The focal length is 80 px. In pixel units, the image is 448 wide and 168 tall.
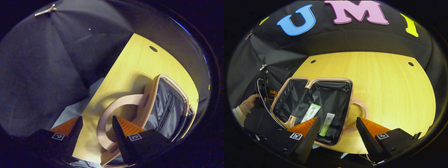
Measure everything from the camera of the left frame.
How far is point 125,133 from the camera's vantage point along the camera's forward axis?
0.08 m

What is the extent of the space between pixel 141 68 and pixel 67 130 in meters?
0.28

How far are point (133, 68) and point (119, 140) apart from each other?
0.752 feet

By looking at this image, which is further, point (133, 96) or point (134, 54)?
point (134, 54)

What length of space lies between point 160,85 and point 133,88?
0.256 ft

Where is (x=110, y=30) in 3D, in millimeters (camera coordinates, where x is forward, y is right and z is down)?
(382, 13, -403)

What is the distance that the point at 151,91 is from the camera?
0.15 m

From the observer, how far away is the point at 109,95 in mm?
187

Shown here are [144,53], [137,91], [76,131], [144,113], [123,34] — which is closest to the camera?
[76,131]

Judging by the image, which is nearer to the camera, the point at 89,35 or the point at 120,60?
the point at 120,60

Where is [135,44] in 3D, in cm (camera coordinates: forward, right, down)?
(32.0, 13.1, -22.9)

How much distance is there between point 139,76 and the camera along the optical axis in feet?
0.77

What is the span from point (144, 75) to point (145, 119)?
0.569 feet

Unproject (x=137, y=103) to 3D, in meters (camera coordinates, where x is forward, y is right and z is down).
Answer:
(0.150, 0.057, 0.048)

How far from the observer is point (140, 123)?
0.387 feet

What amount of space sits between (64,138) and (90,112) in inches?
4.38

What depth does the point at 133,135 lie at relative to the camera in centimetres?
6.5

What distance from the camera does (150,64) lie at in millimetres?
273

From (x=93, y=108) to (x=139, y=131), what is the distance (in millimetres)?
120

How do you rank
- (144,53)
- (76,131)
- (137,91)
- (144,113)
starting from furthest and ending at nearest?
(144,53) > (137,91) > (144,113) > (76,131)

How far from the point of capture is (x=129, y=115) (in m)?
0.17

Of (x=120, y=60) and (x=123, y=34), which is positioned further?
(x=123, y=34)

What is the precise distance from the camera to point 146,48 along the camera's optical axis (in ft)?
1.07
